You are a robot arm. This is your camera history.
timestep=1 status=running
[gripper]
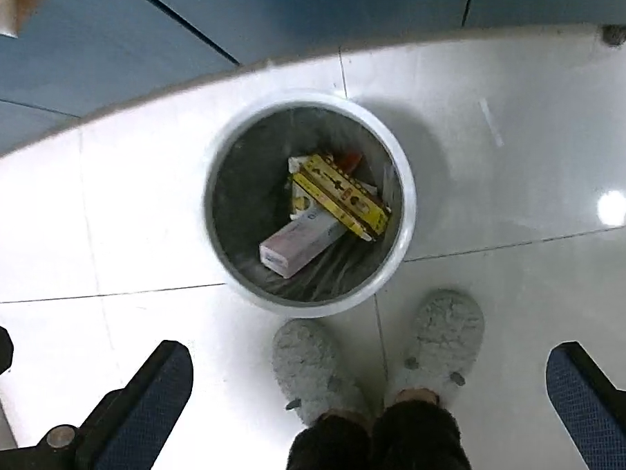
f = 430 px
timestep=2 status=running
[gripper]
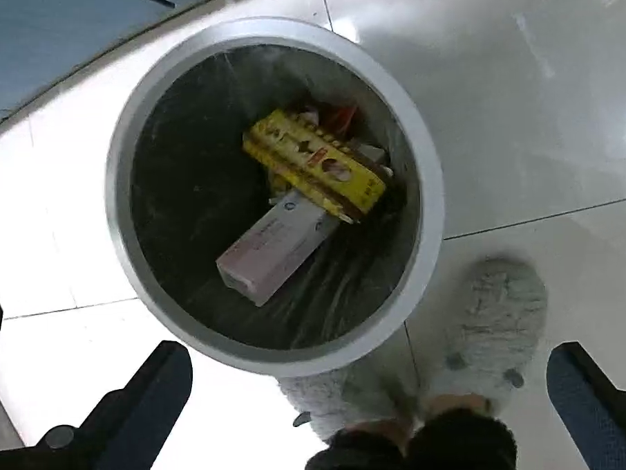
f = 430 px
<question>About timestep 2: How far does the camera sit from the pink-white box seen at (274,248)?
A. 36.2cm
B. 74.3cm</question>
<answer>A. 36.2cm</answer>
